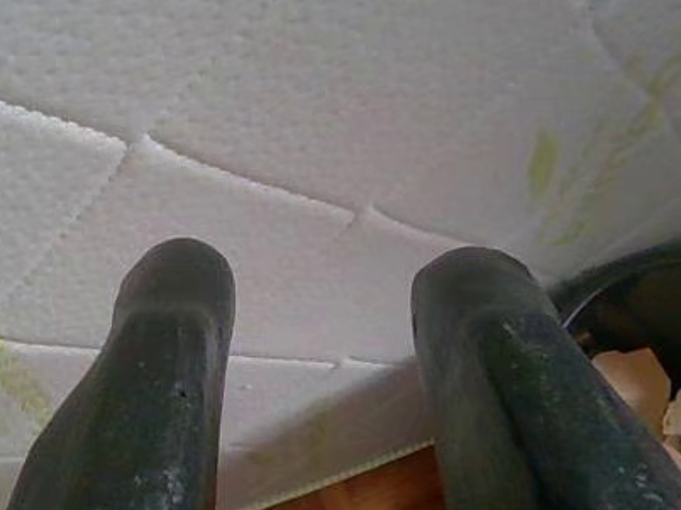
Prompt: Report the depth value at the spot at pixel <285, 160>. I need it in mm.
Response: 230mm

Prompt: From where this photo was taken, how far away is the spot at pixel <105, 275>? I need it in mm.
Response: 242mm

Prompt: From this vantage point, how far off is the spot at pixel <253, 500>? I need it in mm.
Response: 632mm

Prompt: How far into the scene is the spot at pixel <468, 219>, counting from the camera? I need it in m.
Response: 0.327m

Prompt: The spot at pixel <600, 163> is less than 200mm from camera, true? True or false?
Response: False

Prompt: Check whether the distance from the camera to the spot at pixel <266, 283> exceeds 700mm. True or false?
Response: False

